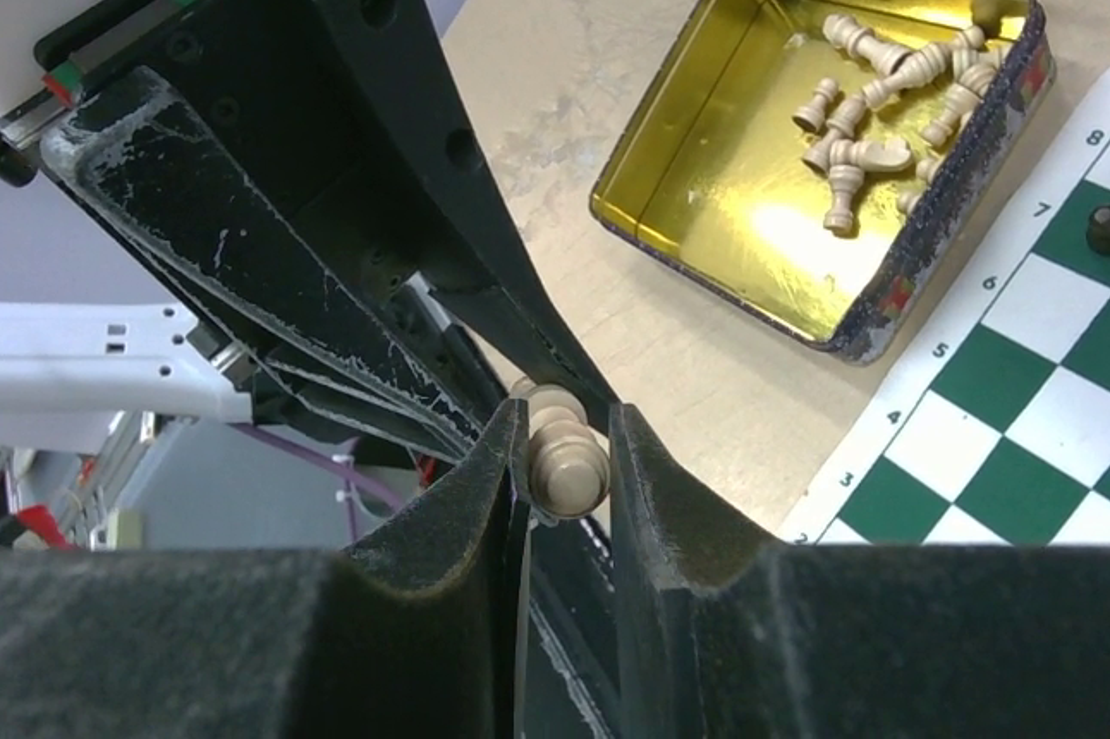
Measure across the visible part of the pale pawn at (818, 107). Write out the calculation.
Physical size ≈ 2.9 cm
Endpoints: (801, 128), (837, 84)
Apparent size = √((837 - 801)² + (128 - 84)²) = 57 px
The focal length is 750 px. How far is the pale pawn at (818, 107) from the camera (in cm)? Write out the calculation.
Depth = focal length × physical size / apparent size = 750 × 2.9 / 57 = 38.2 cm
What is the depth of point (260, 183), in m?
0.153
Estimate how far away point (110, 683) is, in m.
0.031
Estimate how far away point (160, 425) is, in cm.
80.0
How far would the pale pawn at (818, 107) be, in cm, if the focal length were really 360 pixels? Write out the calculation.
Depth = focal length × physical size / apparent size = 360 × 2.9 / 57 = 18.3 cm
